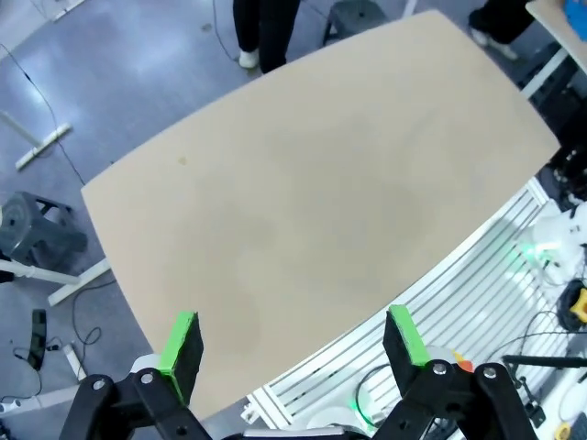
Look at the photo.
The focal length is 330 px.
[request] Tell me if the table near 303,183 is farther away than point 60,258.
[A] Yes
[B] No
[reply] [B] No
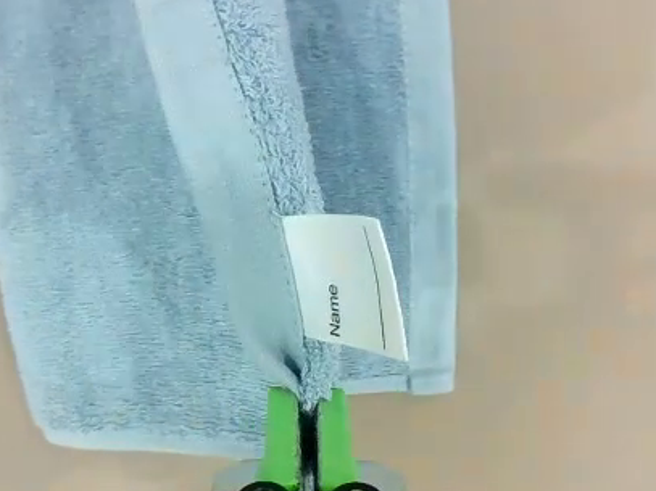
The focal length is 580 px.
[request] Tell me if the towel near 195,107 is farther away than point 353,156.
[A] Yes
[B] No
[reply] [B] No
